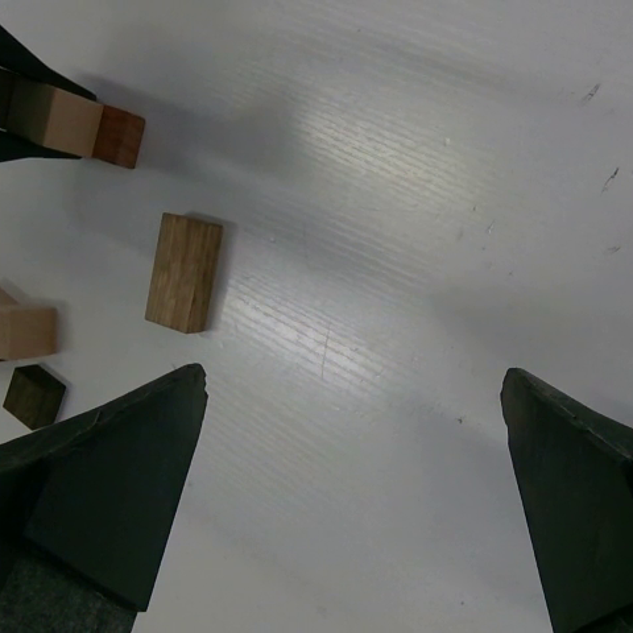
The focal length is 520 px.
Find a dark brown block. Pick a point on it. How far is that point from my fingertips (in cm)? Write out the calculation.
Where the fingertips would meet: pixel (352, 378), depth ≈ 14.9 cm
Dark brown block: pixel (118, 141), depth ≈ 28.1 cm
Ahead = object depth − fingertip depth = 28.1 − 14.9 = 13.2 cm
Right of the fingertips ≈ -13.3 cm
Down from the fingertips ≈ -11.3 cm
Distance = √(ahead² + right² + down²) = √(13.2² + (-13.3)² + (-11.3)²) = 21.9 cm
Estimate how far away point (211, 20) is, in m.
0.272
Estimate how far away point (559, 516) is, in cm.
10.3
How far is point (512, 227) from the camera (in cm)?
22.7
